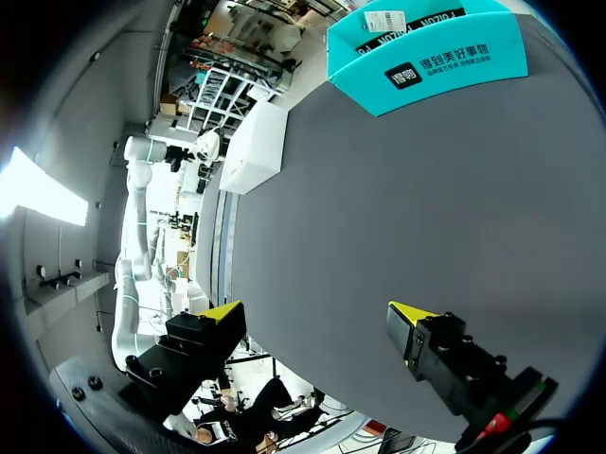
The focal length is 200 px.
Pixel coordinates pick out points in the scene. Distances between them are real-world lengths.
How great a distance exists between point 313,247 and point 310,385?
69.39 inches

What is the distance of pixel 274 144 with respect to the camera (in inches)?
26.82

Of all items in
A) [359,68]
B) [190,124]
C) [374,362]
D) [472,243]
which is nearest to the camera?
[472,243]

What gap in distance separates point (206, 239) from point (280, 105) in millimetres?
2488

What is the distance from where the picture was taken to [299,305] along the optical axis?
1.728ft

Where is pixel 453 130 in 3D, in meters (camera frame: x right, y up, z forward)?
(0.243, 0.183, 0.257)

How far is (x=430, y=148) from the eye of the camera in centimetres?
29.4

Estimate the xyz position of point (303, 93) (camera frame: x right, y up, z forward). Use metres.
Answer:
(-0.181, 1.950, 2.273)

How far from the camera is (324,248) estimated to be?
47.9 cm

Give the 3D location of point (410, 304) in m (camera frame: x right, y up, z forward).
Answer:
(0.161, -0.122, 0.298)

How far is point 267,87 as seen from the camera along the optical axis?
2675 mm

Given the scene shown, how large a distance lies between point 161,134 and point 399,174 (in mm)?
5581

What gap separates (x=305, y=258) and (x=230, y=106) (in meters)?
4.179

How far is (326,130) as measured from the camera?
0.528 m

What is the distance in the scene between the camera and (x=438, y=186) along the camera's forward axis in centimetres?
28.2

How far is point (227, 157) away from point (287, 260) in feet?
2.154

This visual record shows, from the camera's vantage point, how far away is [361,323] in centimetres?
36.8

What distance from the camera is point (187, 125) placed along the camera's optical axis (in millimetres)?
3673

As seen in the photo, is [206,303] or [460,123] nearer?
[460,123]

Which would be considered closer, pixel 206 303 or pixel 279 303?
pixel 279 303

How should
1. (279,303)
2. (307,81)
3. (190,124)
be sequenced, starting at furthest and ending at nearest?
(190,124) → (307,81) → (279,303)

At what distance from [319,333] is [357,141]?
47.9 centimetres

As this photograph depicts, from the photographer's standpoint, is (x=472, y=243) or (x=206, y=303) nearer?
(x=472, y=243)
